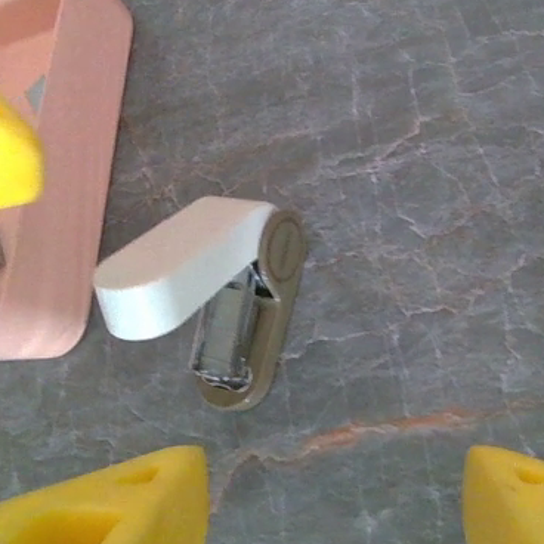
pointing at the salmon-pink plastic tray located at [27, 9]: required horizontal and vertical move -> 15.0 cm to the left, then 5.9 cm up.
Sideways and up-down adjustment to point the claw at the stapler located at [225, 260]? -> 3.1 cm to the left, then 0.0 cm up.
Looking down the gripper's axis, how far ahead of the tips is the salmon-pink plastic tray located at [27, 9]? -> 23.4 cm.
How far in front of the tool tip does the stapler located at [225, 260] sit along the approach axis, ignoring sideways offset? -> 7.7 cm.
